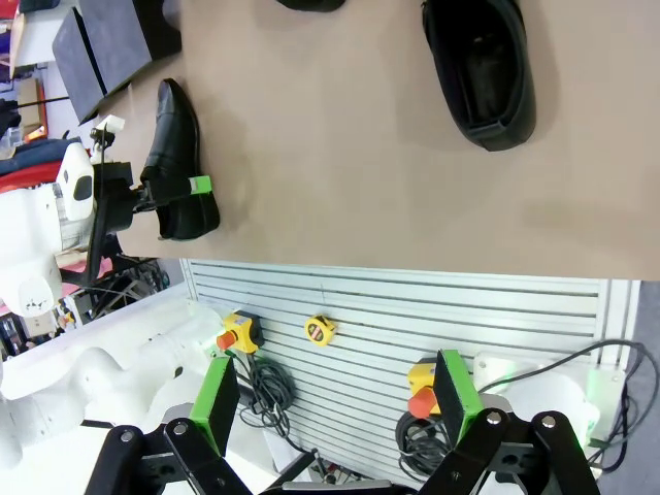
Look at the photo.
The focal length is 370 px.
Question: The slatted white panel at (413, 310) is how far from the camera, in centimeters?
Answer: About 59.9 centimeters

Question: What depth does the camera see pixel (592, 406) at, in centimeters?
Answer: About 42.2 centimeters

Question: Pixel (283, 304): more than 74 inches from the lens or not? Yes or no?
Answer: No

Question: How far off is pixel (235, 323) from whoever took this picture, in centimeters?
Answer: About 85.1 centimeters

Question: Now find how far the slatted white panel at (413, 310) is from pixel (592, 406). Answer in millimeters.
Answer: About 332 millimeters

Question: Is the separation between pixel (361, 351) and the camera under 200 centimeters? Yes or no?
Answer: Yes

